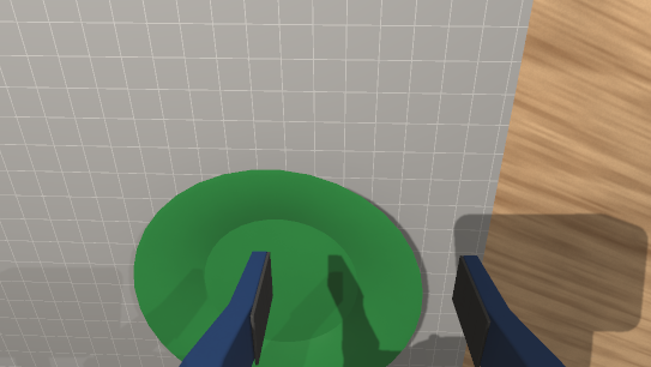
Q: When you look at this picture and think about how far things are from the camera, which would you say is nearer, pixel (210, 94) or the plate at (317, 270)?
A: Pixel (210, 94)
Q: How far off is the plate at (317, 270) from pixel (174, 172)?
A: Approximately 0.091 m
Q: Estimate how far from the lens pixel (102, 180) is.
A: Approximately 0.214 m
